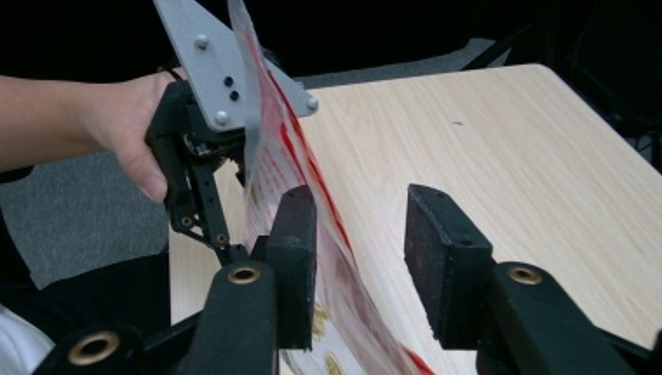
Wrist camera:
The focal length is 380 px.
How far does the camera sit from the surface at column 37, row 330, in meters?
~0.370 meters
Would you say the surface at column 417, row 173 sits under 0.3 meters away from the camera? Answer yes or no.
no
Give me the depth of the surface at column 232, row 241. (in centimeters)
~38.7 centimeters
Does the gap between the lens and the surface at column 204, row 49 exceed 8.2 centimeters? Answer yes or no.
yes
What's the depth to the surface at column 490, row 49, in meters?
~1.405 meters
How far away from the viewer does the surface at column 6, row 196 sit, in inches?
~44.8 inches
